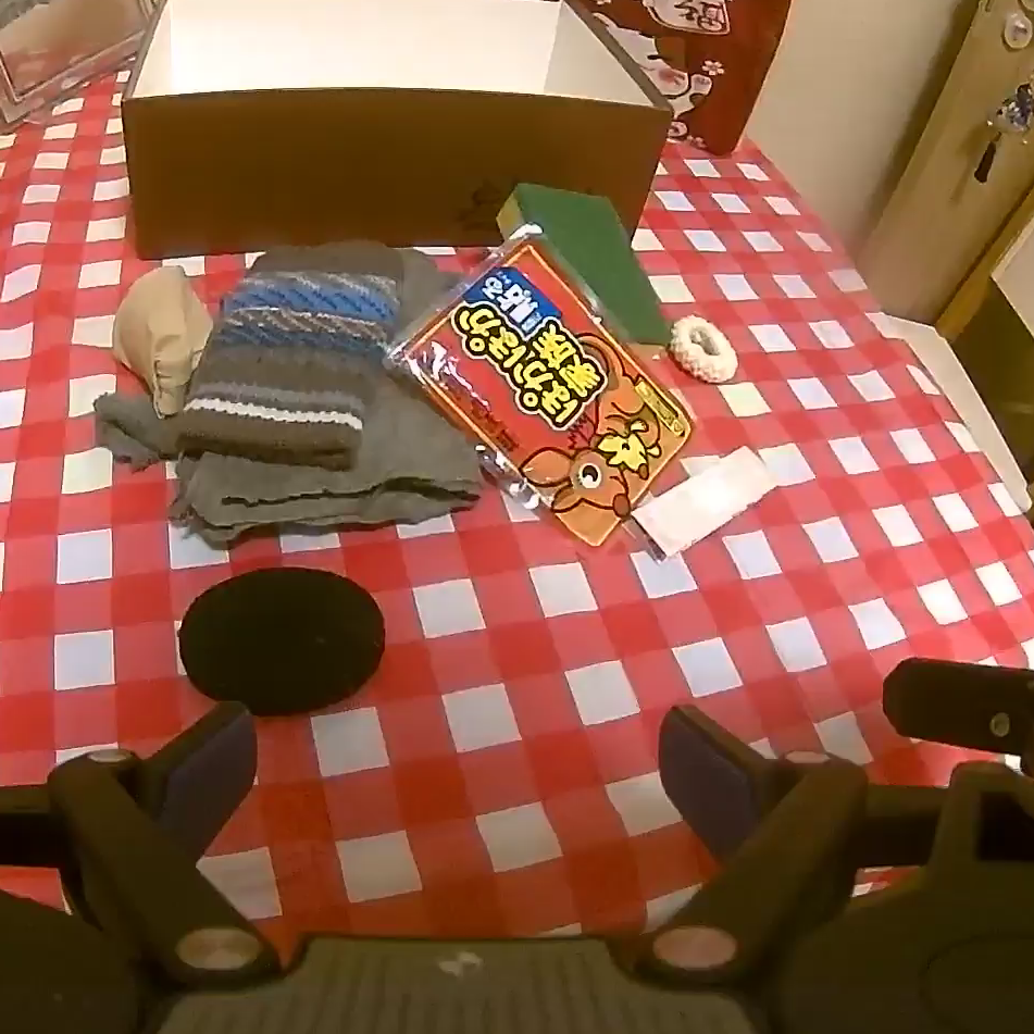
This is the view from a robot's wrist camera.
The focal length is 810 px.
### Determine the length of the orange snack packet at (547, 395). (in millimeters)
144 millimeters.

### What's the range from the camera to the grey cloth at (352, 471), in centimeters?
36.8 centimeters.

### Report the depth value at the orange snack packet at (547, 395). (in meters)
0.402 meters.

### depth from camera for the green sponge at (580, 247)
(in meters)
0.446 meters.

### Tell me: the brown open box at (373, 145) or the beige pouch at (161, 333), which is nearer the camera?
The beige pouch.

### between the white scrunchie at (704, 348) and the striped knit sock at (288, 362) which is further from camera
The white scrunchie.

